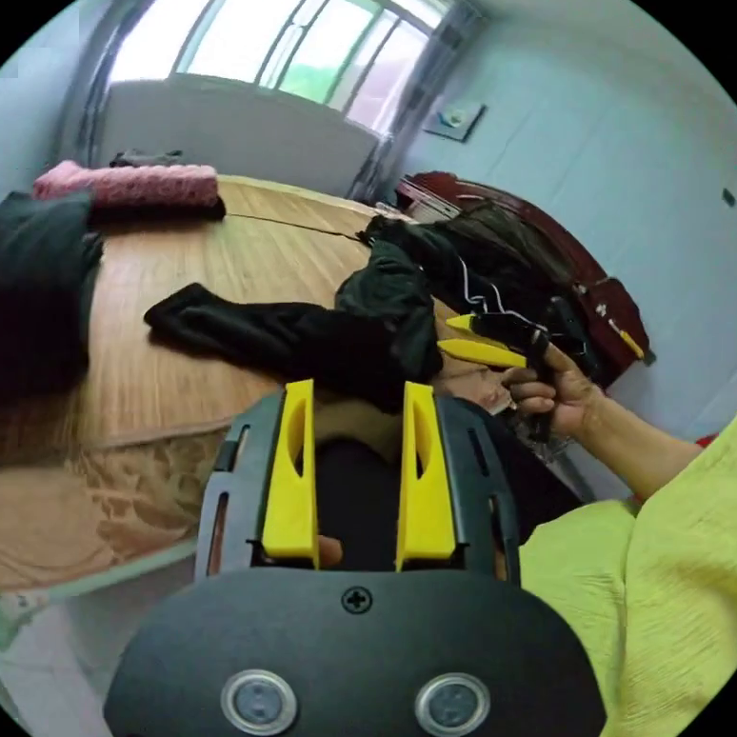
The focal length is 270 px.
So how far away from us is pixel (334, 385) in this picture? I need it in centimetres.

Around 38.7 cm

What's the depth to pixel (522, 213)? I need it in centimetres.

Around 160.8 cm

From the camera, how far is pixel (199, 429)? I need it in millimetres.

Around 257 mm

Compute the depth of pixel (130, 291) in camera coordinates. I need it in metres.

Around 0.348 m

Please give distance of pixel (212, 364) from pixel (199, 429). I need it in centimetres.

Around 10.6 cm

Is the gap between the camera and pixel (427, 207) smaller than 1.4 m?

No

